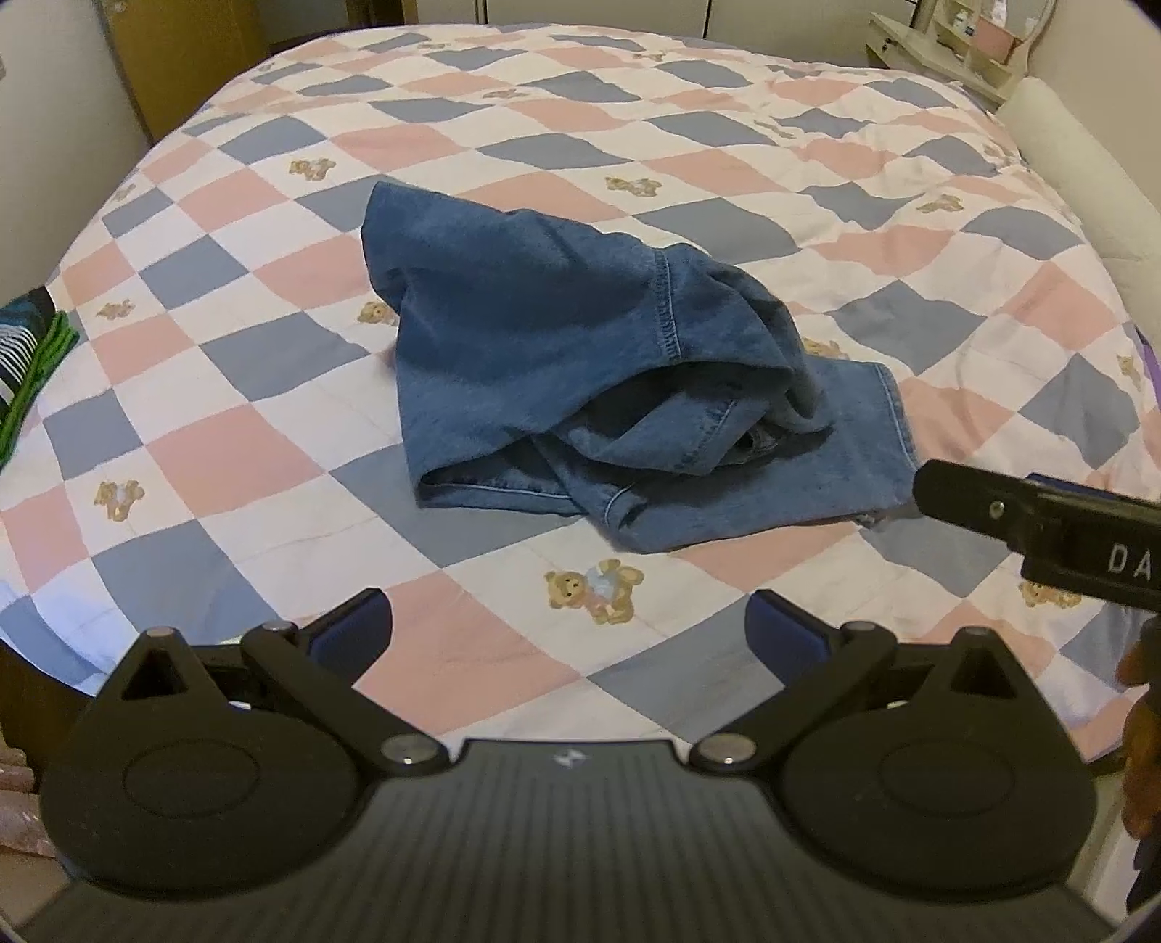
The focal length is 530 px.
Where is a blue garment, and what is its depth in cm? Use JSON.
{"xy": [618, 381], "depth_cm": 41.4}
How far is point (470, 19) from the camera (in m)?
1.502
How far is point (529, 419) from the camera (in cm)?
44.4
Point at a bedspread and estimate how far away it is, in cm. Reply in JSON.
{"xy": [207, 473], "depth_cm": 43.4}
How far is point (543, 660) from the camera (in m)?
0.379
